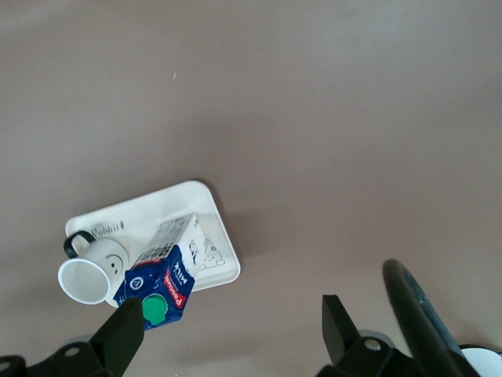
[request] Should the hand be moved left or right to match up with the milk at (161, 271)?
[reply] left
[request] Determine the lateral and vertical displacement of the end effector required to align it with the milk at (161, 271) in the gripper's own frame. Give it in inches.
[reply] 4.2 in to the left; 2.9 in down
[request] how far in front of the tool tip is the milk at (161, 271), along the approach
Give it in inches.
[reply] 9.0 in
